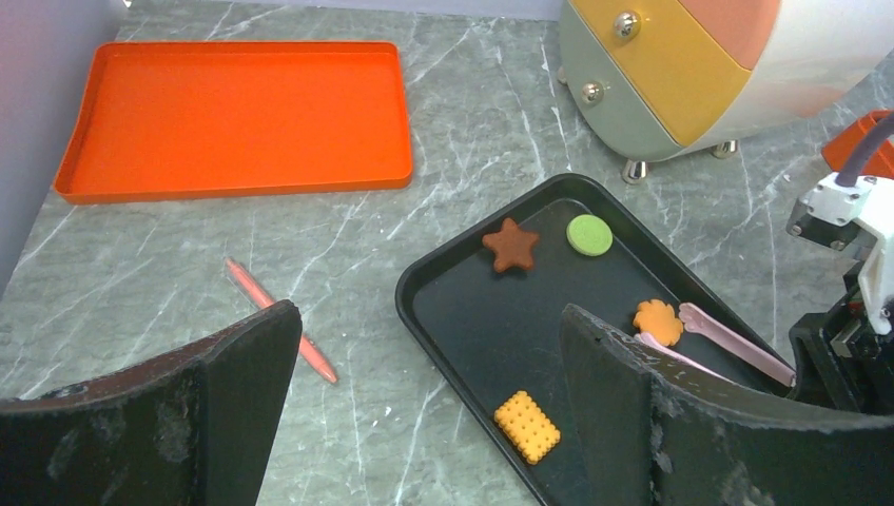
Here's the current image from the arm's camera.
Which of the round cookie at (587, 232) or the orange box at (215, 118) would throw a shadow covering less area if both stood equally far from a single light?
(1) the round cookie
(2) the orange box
1

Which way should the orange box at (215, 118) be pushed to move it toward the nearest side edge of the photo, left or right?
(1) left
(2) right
1

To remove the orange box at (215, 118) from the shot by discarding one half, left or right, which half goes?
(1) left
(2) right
1

